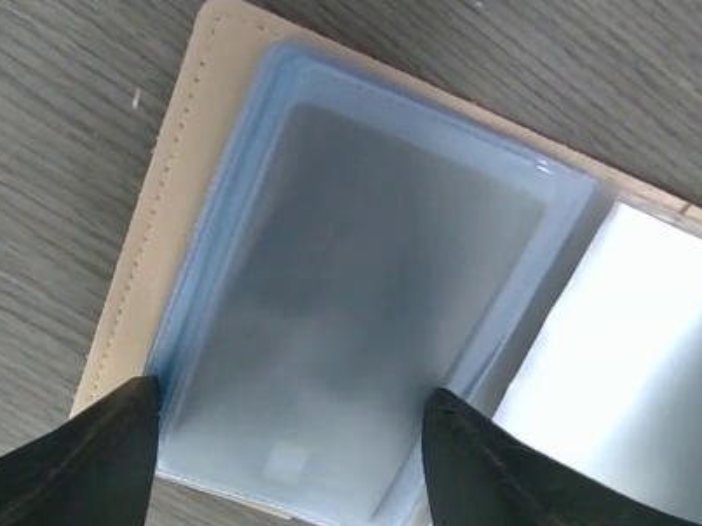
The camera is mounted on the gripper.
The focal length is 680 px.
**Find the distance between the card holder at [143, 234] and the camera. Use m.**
0.139 metres

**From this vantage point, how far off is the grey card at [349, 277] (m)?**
0.142 metres

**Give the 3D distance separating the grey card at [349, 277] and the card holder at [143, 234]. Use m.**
0.043 metres

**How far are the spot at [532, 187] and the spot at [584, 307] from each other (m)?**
0.030 metres

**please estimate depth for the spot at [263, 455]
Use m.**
0.154 metres

